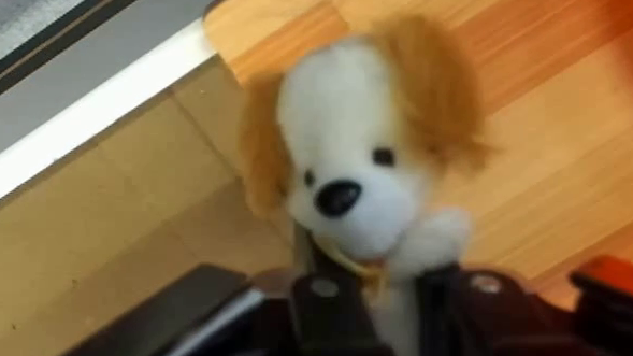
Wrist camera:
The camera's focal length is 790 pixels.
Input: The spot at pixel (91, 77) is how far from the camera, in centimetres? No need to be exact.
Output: Estimated at 27 cm.
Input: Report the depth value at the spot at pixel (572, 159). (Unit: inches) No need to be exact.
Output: 10 in from the camera.
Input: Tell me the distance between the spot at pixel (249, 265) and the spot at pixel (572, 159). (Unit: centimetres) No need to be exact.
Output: About 16 cm, straight-line.
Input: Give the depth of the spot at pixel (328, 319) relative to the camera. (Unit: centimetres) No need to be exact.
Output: It's roughly 12 cm from the lens.
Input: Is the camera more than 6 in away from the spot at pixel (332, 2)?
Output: yes
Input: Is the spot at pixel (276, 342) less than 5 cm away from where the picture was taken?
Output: no
